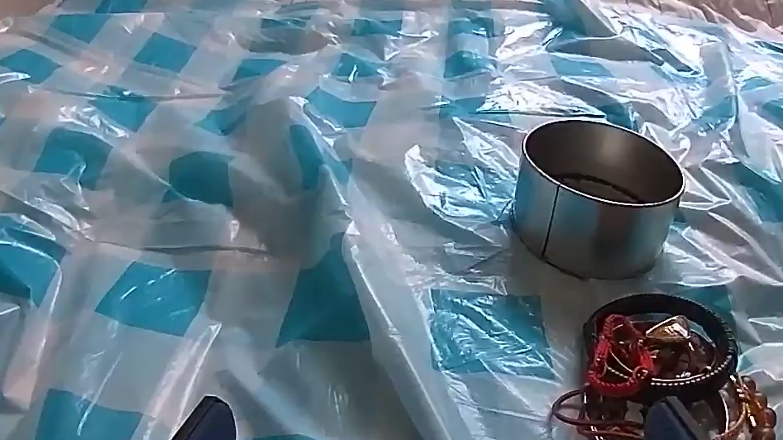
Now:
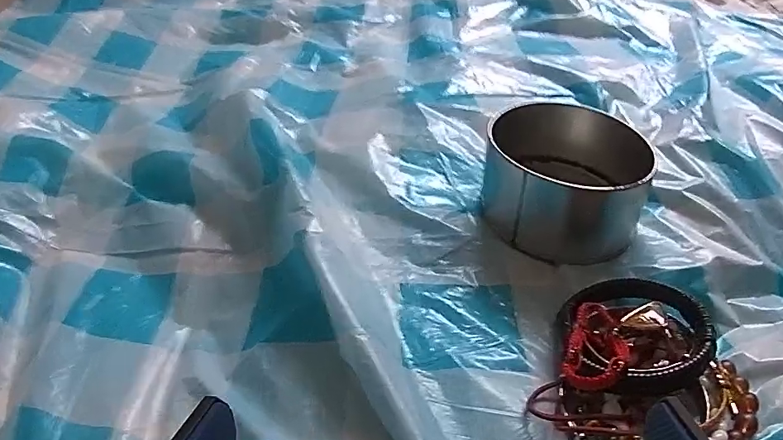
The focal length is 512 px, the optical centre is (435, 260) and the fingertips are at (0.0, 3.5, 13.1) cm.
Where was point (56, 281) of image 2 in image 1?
[90, 271]
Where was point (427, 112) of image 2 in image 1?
[463, 127]
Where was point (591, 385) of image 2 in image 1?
[615, 391]
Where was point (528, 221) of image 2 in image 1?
[558, 235]
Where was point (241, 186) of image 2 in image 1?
[280, 190]
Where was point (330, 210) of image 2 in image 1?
[366, 216]
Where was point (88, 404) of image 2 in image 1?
[117, 391]
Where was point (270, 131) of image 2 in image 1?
[309, 137]
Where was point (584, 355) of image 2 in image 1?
[609, 364]
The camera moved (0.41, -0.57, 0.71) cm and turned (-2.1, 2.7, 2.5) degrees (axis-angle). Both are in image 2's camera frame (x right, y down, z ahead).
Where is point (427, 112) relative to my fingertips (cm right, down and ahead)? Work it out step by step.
In image 1: (463, 127)
Lens distortion: small
Without the rotation = (463, 127) rotated by (2.1, -2.7, -2.5) degrees = (433, 106)
Disparity in x = 433 - 427 = 6 px, too small to triangulate
Depth ≈ 35.8 cm
Right of the camera ≈ -0.6 cm
Down from the camera ≈ -10.6 cm
Offset = (right, down, depth) - fingertips = (-0.6, -10.6, 35.8) - (0.0, 3.5, 13.1) = (-0.6, -14.1, 22.7) cm
Would closing now pinch that exact spot? no
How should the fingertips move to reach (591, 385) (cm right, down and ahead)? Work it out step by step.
In image 1: (615, 391)
Lens distortion: too large to triangulate
Depth ≈ 18.6 cm
Right of the camera ≈ 6.0 cm
Down from the camera ≈ 4.8 cm
Offset = (right, down, depth) - fingertips = (6.0, 4.8, 18.6) - (0.0, 3.5, 13.1) = (6.0, 1.3, 5.5) cm
Would closing now pinch that exact spot? no
